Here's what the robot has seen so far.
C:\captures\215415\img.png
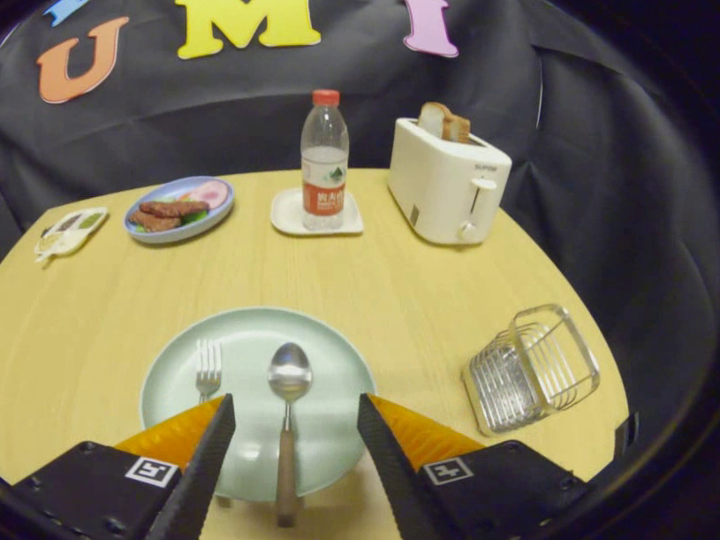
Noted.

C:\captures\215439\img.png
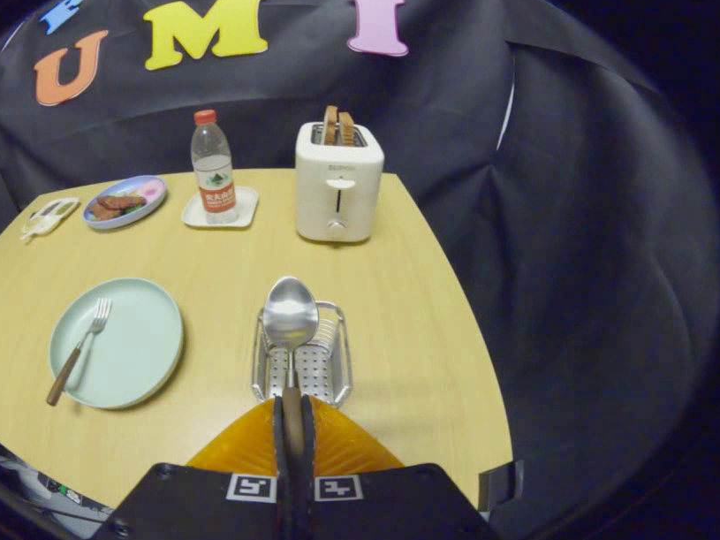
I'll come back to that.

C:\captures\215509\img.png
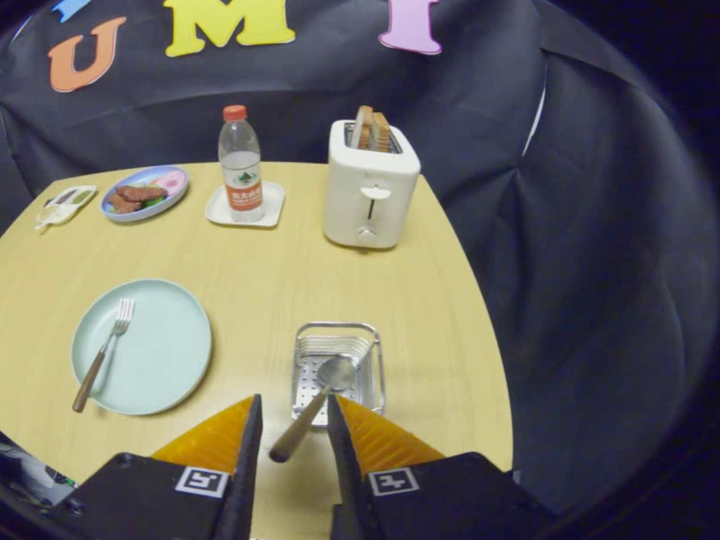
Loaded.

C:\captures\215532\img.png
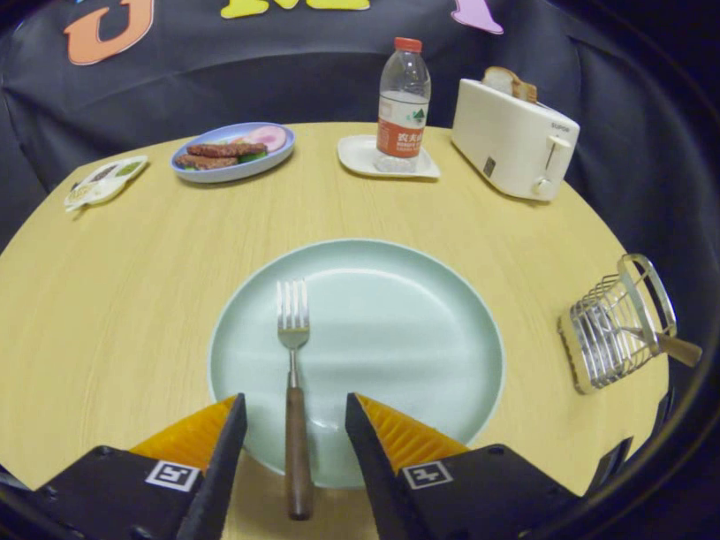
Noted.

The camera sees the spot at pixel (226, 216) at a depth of 307 mm.
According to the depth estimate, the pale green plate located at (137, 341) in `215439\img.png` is 256 mm from the camera.
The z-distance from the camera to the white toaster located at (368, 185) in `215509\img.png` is 349 mm.
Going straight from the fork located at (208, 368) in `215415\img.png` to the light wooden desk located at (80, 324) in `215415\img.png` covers 224 mm.
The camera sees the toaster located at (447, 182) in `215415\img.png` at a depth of 345 mm.
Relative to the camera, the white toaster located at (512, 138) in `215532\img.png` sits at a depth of 299 mm.
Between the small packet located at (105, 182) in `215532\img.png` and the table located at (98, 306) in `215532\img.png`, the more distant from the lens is the small packet.
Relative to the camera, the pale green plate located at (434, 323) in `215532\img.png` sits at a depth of 223 mm.
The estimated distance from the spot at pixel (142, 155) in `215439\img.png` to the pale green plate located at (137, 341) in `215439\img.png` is 709 mm.
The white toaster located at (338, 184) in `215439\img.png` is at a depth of 351 mm.
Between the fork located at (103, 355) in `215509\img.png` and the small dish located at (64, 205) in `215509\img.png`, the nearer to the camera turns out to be the fork.
